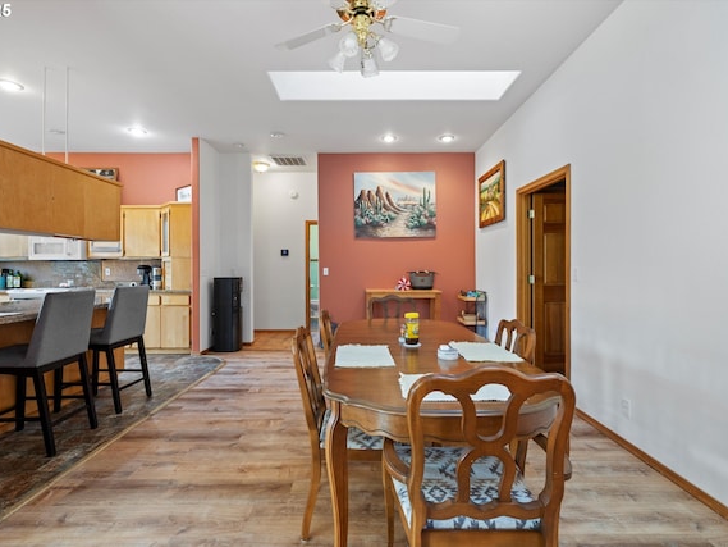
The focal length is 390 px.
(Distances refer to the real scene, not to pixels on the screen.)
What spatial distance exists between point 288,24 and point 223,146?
3.04 meters

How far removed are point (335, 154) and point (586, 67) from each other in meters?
3.43

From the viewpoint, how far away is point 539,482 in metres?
2.07

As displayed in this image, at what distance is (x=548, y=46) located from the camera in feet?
9.60

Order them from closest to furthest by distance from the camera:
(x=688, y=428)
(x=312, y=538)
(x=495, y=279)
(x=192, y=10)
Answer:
(x=312, y=538)
(x=688, y=428)
(x=192, y=10)
(x=495, y=279)

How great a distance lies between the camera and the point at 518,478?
51.3 inches

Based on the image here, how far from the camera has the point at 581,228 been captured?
9.74ft

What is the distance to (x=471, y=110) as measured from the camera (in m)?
4.09

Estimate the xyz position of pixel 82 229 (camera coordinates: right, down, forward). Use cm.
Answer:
(-237, -37, 330)

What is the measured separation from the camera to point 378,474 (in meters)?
2.18

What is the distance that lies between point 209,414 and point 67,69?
3.06 metres

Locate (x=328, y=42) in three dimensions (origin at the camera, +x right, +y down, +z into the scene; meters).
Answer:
(-0.27, -1.71, 2.91)

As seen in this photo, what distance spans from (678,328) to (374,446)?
1.71m

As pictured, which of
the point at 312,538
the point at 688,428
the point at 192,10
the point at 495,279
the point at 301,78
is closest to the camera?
the point at 312,538

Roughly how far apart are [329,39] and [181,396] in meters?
3.19

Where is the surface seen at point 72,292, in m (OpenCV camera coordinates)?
(-1.88, 0.12, 2.52)

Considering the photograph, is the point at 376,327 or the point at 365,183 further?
the point at 365,183

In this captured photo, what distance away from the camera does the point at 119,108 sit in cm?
405

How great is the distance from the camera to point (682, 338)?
2.02 meters

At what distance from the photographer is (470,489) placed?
117 cm

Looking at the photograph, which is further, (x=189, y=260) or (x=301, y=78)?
(x=189, y=260)

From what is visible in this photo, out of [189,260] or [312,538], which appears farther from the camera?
[189,260]

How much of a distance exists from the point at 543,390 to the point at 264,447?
79.8 inches
